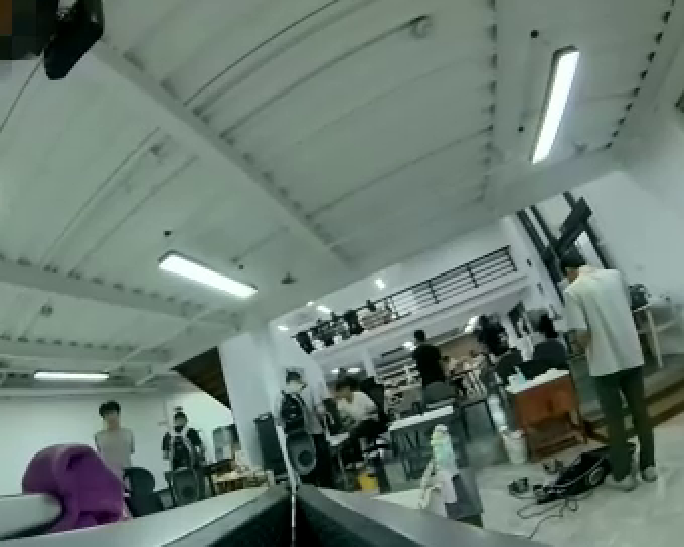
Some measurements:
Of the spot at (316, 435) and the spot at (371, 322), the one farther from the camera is the spot at (371, 322).
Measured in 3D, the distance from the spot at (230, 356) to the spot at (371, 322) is 2.31 metres.
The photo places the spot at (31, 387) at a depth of 2.96 metres.
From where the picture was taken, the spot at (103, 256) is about 2.20 metres away.
